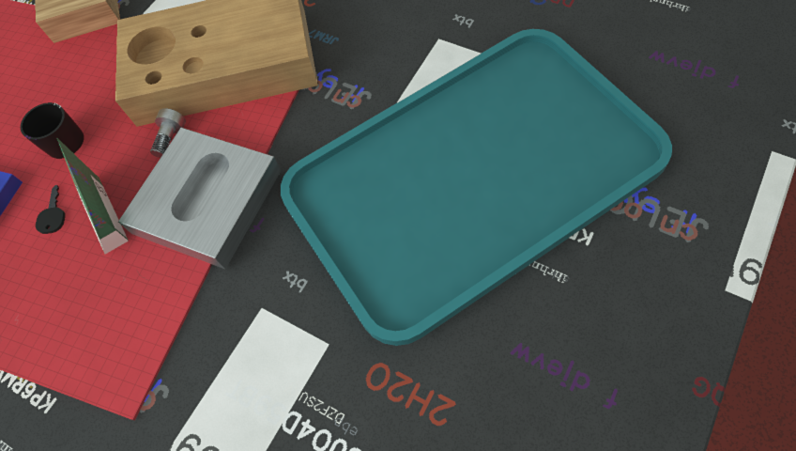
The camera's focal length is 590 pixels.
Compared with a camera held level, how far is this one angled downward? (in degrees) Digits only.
63
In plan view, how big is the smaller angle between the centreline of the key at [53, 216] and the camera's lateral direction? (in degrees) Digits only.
84
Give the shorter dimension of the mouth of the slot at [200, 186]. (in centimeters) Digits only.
2.7
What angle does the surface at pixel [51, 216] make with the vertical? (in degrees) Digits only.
90
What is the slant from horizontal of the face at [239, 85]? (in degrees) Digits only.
90
